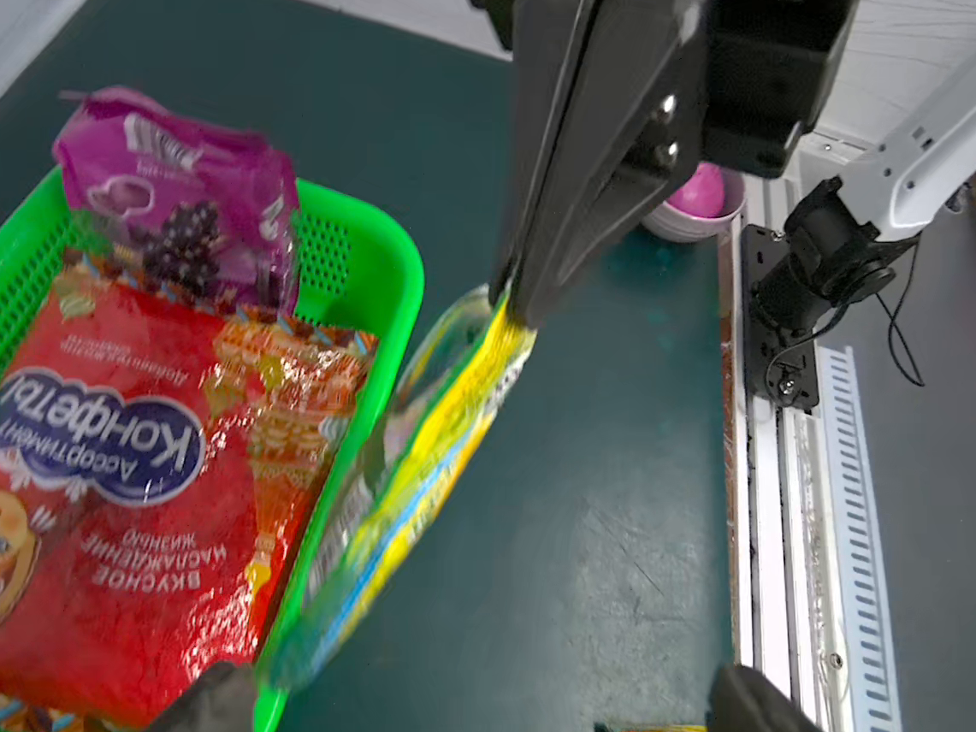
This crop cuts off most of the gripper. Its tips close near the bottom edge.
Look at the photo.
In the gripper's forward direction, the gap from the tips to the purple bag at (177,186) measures 310 millimetres.
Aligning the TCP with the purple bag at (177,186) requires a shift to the left.
